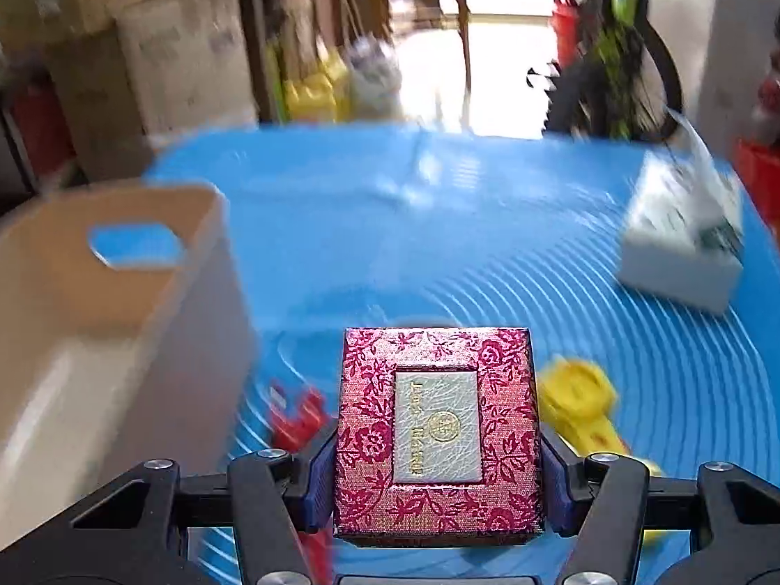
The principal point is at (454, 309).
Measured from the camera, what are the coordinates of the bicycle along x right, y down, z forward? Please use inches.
(12.9, -19.6, 32.9)
